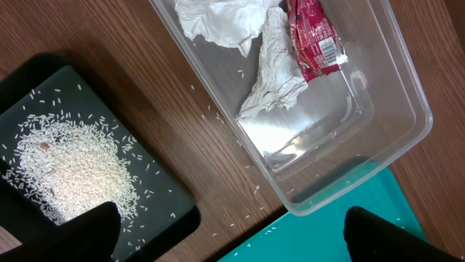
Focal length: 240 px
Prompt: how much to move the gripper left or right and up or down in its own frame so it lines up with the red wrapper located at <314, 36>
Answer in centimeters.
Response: 9.6 centimeters right / 5.1 centimeters up

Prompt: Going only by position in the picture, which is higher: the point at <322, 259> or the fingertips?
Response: The fingertips

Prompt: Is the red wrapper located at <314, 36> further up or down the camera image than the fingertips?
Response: Up

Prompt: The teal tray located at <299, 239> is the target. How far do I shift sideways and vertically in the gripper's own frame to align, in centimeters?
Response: 10.6 centimeters right / 24.7 centimeters down

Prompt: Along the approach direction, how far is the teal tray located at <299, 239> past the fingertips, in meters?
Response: Roughly 0.191 meters

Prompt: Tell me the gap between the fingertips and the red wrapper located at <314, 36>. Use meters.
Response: Roughly 0.256 meters

